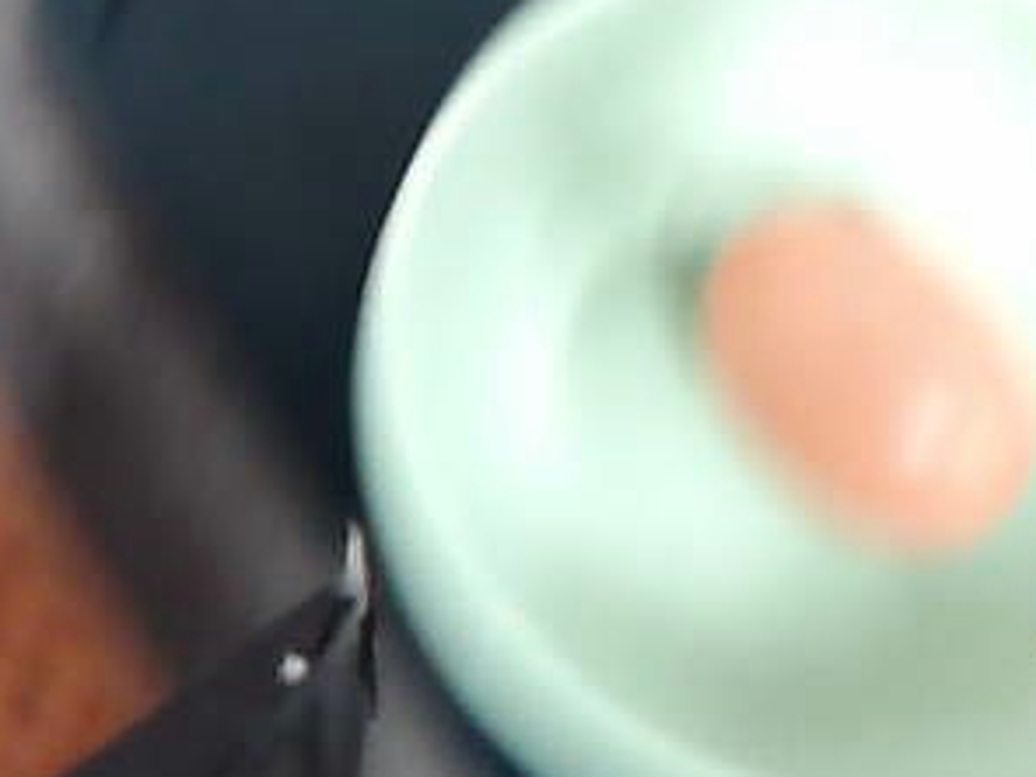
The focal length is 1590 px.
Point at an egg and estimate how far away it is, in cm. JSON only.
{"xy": [859, 362], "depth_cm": 26.8}
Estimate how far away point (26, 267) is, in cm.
26.5
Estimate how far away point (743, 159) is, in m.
0.266
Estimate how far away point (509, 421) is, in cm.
24.1
